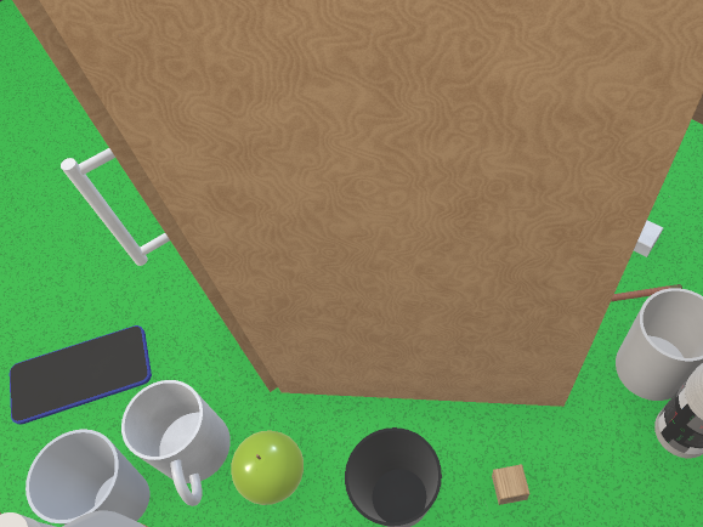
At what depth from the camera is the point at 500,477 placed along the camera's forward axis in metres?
0.648

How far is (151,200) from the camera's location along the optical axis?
17.88 inches

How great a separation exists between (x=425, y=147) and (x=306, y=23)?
9.9 cm

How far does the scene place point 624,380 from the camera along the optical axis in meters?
0.703

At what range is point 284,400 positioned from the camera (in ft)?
2.462

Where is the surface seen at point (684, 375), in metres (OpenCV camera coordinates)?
(0.323, 0.109, 0.635)

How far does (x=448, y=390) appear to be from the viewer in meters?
0.698

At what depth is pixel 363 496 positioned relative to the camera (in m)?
0.646

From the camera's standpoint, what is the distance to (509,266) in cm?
47.4

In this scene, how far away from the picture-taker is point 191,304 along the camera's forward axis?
83.0cm

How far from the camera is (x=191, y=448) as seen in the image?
648mm

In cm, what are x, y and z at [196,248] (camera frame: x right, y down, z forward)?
(-11.3, -1.1, 49.9)

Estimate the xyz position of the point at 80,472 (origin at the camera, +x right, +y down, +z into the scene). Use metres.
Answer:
(-0.271, 0.210, 0.691)

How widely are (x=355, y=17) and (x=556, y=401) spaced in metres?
0.511
